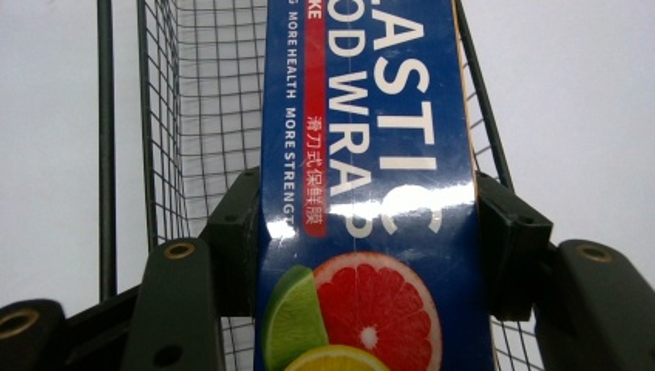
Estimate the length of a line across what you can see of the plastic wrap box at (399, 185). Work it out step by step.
True size: about 5.5 cm
Endpoints: (261, 185), (476, 185)
Size in the image = 476 - 261 = 215 px
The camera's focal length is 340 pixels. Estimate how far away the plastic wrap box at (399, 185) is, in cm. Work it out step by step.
Depth = focal length * true size / size in the image = 340 * 5.5 / 215 = 8.7 cm
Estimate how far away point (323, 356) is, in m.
0.071
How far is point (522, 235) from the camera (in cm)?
7.2
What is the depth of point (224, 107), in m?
0.220
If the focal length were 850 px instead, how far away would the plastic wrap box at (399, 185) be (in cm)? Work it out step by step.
Depth = focal length * true size / size in the image = 850 * 5.5 / 215 = 21.7 cm
